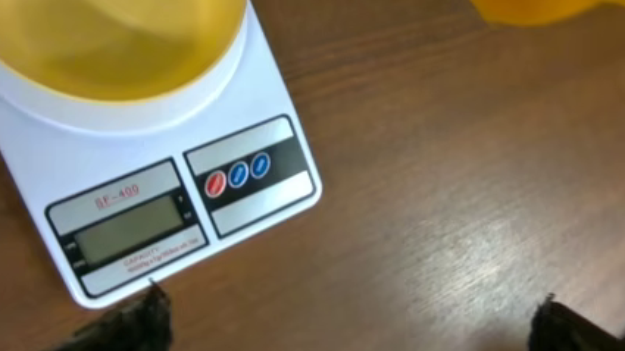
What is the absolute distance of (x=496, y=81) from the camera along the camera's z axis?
388 mm

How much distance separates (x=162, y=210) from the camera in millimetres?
279

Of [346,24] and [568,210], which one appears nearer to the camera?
[346,24]

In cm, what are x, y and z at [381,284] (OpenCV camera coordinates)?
(5.0, 7.8, 34.3)

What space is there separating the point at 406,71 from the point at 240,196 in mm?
161

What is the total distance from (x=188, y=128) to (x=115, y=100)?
7.0 centimetres

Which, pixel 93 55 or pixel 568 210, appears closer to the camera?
pixel 93 55

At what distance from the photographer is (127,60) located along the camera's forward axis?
0.254 metres

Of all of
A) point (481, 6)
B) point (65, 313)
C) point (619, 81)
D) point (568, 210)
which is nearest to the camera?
point (481, 6)

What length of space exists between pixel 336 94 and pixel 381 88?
0.038m

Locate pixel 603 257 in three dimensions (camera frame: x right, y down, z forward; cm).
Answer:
(27.0, 7.7, 42.1)

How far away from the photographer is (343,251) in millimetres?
335

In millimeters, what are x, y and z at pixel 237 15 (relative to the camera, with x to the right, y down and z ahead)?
(-36, -78, 232)

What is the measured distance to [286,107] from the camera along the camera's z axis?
11.92 inches

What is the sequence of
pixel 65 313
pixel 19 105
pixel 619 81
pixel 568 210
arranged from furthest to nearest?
pixel 619 81 → pixel 568 210 → pixel 65 313 → pixel 19 105

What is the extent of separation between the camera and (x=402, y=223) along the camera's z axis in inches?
13.82

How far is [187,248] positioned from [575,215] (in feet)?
1.097

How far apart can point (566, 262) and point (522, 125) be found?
0.128m

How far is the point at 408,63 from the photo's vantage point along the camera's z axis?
360 millimetres

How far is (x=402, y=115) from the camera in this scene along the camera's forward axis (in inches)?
13.99

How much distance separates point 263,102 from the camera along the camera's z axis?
29.7 cm

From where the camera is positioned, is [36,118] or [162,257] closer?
[36,118]

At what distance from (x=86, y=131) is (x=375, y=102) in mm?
190
